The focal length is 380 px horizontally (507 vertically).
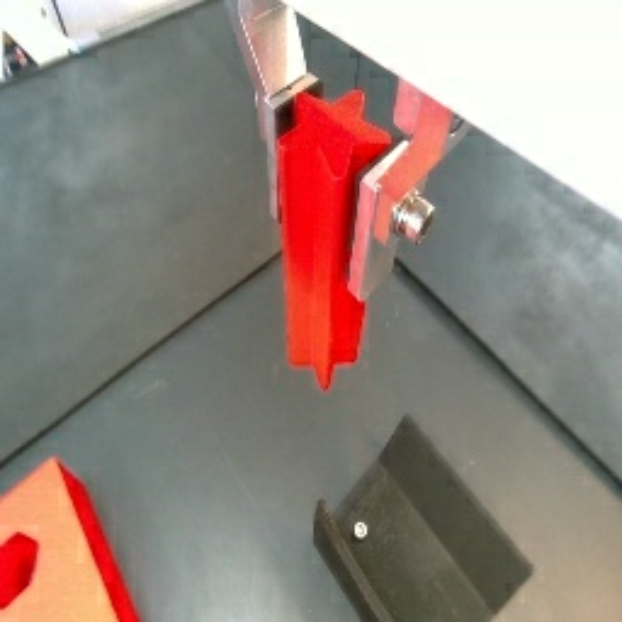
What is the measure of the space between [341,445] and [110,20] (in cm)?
80.3

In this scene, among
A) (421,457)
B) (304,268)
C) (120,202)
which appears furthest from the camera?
(120,202)

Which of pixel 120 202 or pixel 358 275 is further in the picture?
pixel 120 202

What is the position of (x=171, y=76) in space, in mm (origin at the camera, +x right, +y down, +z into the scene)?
(-132, -178, 377)

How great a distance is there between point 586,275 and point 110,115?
0.452m

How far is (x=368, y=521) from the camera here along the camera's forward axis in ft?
1.018

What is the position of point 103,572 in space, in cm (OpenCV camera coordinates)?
(-13.9, 13.4, 26.1)

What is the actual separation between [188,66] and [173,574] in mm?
354

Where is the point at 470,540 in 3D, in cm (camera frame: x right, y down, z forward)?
(12.8, 13.1, 28.9)

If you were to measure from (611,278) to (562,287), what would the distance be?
0.036 metres

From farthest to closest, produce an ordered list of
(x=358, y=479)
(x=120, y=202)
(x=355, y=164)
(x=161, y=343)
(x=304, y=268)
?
1. (x=161, y=343)
2. (x=120, y=202)
3. (x=358, y=479)
4. (x=304, y=268)
5. (x=355, y=164)

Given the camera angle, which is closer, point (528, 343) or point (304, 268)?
point (304, 268)

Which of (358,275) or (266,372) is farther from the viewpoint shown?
(266,372)

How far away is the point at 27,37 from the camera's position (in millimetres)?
439

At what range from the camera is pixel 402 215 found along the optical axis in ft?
0.350

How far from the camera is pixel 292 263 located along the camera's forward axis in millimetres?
151

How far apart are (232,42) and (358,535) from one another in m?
0.384

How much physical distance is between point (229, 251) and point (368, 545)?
0.849ft

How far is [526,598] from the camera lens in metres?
0.291

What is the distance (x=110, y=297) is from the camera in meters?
0.364

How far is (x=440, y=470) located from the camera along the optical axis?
11.89 inches

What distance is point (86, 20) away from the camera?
73.7cm

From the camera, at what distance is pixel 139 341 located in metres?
0.379
